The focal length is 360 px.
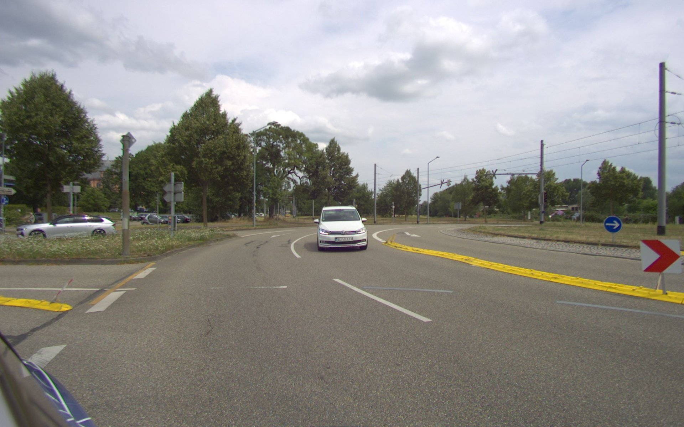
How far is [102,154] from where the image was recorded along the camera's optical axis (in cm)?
3004

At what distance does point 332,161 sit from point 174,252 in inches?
1356

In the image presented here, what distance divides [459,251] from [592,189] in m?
58.6

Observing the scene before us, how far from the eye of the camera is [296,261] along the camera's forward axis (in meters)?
11.5

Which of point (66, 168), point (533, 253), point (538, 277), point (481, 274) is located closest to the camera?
point (538, 277)

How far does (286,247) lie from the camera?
1715cm

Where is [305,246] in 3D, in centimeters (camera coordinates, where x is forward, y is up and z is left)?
(1691, -160, 150)

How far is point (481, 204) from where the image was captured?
201ft

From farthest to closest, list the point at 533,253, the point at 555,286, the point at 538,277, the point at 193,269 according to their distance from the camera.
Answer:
1. the point at 533,253
2. the point at 193,269
3. the point at 538,277
4. the point at 555,286

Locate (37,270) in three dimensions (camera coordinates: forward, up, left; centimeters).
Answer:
(997, -160, 838)

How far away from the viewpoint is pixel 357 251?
13.8 metres

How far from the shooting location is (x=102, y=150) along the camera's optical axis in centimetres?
2913

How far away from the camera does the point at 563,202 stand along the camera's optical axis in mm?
60865

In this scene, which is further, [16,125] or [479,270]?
[16,125]

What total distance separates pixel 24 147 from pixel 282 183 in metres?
26.0

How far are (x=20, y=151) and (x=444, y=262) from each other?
31881mm

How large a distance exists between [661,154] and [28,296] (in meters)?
25.6

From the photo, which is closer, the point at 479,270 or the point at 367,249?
the point at 479,270

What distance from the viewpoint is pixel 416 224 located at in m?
65.3

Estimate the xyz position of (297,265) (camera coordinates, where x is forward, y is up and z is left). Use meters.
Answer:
(10.48, -1.52, 1.15)

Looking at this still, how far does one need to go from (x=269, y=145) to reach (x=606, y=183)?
5392 centimetres

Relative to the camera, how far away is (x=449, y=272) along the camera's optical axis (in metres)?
8.77
